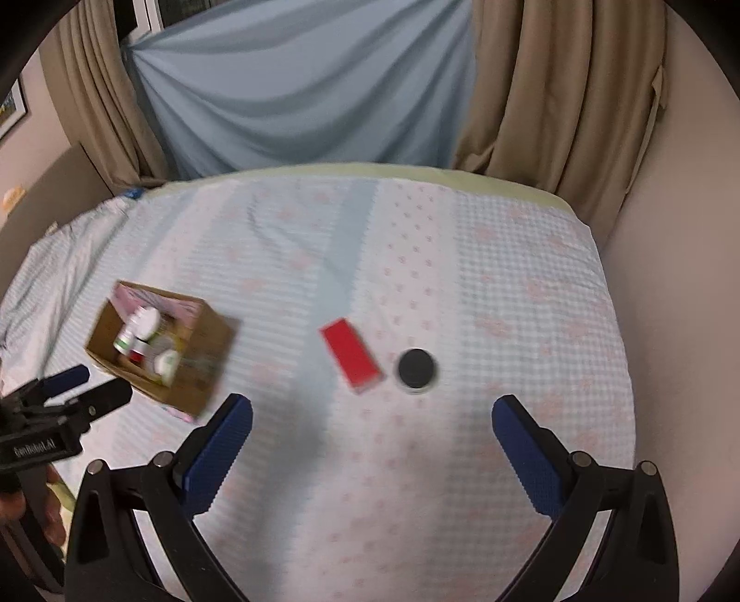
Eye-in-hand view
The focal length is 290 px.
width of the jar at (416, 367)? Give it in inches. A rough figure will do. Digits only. 2
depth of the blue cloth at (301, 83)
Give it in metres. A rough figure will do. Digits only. 0.66
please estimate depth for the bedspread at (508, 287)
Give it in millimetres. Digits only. 445
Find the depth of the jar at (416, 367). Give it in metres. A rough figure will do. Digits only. 0.35
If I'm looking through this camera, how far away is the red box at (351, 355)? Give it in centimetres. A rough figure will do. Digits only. 38
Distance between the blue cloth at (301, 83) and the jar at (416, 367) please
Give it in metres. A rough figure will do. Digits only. 0.89
